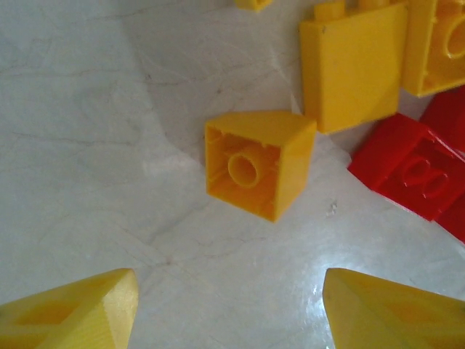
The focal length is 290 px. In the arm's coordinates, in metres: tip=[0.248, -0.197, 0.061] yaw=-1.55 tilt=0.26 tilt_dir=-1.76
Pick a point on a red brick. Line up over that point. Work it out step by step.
Red brick: at (410, 171)
Where the gripper would land: (205, 206)
Gap right in the image: about 0.086 m
Gap up in the image: about 0.017 m
Image right, in the arm's axes = (cos(yaw), sin(yaw)) = (cos(-1.55), sin(-1.55)) = (0.021, -1.000)
Image up, in the arm's axes = (-sin(yaw), cos(yaw)) = (1.000, 0.021)
Move = gap right * image right + gap up * image up = 0.086 * (0.021, -1.000) + 0.017 * (1.000, 0.021) = (0.019, -0.086) m
Goal = tip + move = (0.248, -0.197) + (0.019, -0.086) = (0.267, -0.283) m
Length of the move = sqrt(0.019^2 + (-0.086)^2) = 0.088 m
Already lined up (within 0.02 m)? 0.088 >= 0.02, so no
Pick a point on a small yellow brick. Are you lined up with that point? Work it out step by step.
Small yellow brick: at (260, 163)
Where the gripper would land: (205, 206)
Gap right in the image: about 0.017 m
Gap up in the image: about 0.032 m
Image right, in the arm's axes = (cos(yaw), sin(yaw)) = (cos(-1.55), sin(-1.55)) = (0.021, -1.000)
Image up, in the arm's axes = (-sin(yaw), cos(yaw)) = (1.000, 0.021)
Move = gap right * image right + gap up * image up = 0.017 * (0.021, -1.000) + 0.032 * (1.000, 0.021) = (0.032, -0.016) m
Goal = tip + move = (0.248, -0.197) + (0.032, -0.016) = (0.280, -0.213) m
Length of the move = sqrt(0.032^2 + (-0.016)^2) = 0.036 m
Lined up (within 0.02 m)? 0.036 >= 0.02, so no
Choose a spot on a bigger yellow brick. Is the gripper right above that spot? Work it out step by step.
Bigger yellow brick: at (354, 65)
Where the gripper would land: (205, 206)
Gap right in the image: about 0.050 m
Gap up in the image: about 0.061 m
Image right, in the arm's axes = (cos(yaw), sin(yaw)) = (cos(-1.55), sin(-1.55)) = (0.021, -1.000)
Image up, in the arm's axes = (-sin(yaw), cos(yaw)) = (1.000, 0.021)
Move = gap right * image right + gap up * image up = 0.050 * (0.021, -1.000) + 0.061 * (1.000, 0.021) = (0.062, -0.049) m
Goal = tip + move = (0.248, -0.197) + (0.062, -0.049) = (0.310, -0.246) m
Length of the move = sqrt(0.062^2 + (-0.049)^2) = 0.079 m
Lined up (within 0.02 m)? 0.079 >= 0.02, so no
